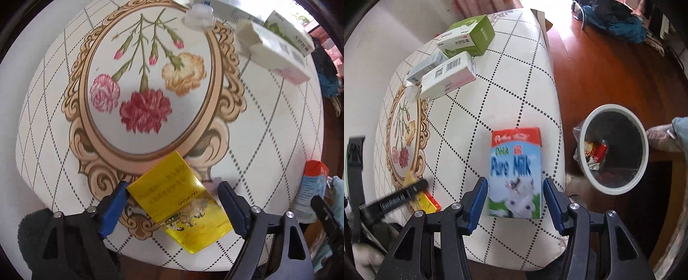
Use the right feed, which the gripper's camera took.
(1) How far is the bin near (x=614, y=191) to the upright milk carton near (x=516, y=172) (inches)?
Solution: 12.4 in
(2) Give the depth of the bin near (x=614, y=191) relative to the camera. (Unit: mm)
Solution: 259 mm
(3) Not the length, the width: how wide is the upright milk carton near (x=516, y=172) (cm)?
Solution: 4.5 cm
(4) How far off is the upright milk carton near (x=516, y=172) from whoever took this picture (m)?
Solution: 0.110 m
